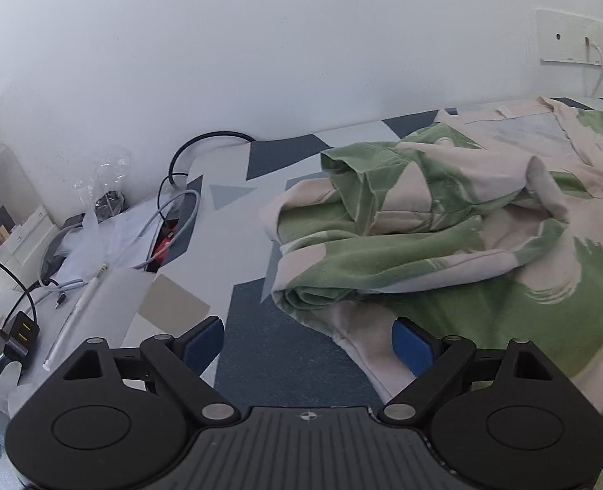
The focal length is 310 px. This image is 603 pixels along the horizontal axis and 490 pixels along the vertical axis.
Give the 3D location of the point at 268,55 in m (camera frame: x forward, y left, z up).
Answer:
(0.338, 0.042, 0.237)

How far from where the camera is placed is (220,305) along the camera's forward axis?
9.18 inches

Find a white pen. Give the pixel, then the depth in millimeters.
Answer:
(72,321), 219 millimeters

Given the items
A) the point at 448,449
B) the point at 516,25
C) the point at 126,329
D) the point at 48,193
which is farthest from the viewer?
the point at 48,193

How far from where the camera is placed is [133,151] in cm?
40.4

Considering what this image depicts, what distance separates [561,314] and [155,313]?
286mm

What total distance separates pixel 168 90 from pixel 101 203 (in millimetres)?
203

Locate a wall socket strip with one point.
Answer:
(577, 41)

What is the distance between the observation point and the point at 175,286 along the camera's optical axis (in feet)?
0.85

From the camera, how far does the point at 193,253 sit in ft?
0.96

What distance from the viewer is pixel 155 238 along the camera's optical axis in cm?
34.8

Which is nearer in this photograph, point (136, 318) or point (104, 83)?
point (136, 318)

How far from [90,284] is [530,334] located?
0.36m

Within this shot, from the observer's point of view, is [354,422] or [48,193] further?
[48,193]

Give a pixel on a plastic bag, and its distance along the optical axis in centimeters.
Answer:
[102,175], 41.4 centimeters

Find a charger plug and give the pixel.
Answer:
(18, 334)

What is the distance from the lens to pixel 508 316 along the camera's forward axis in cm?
13.5

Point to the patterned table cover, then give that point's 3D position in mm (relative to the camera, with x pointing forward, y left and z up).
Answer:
(239,188), at (355, 72, 66)

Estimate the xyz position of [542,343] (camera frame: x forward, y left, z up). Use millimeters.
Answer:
(118, -123, -50)

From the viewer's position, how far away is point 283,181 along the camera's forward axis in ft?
1.09

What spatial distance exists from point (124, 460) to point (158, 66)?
0.43m

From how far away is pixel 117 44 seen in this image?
30.1 cm
